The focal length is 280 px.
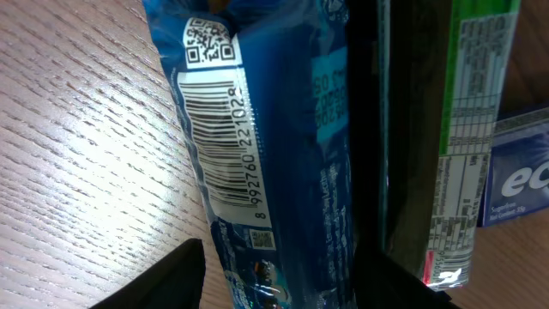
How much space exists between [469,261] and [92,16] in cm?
13.9

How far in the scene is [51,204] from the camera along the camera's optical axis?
3.89 inches

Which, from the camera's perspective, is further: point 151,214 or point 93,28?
point 151,214

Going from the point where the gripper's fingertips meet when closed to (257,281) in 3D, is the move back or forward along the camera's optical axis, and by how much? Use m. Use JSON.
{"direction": "back", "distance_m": 0.023}

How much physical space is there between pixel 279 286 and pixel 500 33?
7.8 centimetres

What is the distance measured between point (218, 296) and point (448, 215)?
0.10 meters

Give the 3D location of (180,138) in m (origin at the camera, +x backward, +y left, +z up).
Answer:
(-0.097, 0.034, 0.006)

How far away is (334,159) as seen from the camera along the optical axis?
61 millimetres

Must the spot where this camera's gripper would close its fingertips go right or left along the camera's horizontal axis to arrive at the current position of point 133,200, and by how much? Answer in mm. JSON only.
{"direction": "left", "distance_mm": 52}

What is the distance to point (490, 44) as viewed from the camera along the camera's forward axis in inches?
2.40

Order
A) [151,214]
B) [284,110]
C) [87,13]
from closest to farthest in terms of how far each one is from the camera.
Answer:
1. [284,110]
2. [87,13]
3. [151,214]

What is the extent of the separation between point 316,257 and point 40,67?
0.10m

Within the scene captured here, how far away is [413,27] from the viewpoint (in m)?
0.06

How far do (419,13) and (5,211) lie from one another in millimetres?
142

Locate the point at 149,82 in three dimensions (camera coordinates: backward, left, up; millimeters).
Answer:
(-88, 41, 23)

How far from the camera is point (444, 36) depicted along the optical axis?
6.1 cm

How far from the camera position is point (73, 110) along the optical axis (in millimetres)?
88

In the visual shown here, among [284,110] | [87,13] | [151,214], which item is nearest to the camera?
[284,110]

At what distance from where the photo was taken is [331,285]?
7.3cm

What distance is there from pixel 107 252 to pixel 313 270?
0.287 ft

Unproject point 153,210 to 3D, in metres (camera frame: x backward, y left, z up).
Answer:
(-0.106, 0.047, -0.021)

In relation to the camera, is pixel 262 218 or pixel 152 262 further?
pixel 152 262

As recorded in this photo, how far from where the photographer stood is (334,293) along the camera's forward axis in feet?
0.25

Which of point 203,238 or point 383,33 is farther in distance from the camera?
point 203,238

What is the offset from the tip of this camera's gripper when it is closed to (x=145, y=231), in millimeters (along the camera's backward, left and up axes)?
(-14, 51, 4)

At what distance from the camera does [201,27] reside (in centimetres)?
5.1

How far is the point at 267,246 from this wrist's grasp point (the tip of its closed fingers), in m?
0.03
